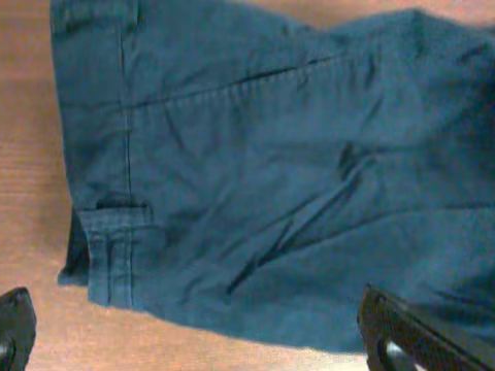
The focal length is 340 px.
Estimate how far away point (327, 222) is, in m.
0.272
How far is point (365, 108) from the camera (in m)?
0.288
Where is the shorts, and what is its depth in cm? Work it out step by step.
Location: (297, 156)
Opposite edges: (287, 345), (292, 21)
Size in the image = sqrt((292 - 287)**2 + (345 - 21)**2) = 324 px
Real size ~ 26.9 cm
Depth = focal length * real size / size in the image = 340 * 26.9 / 324 = 28.2 cm
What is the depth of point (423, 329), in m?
0.069
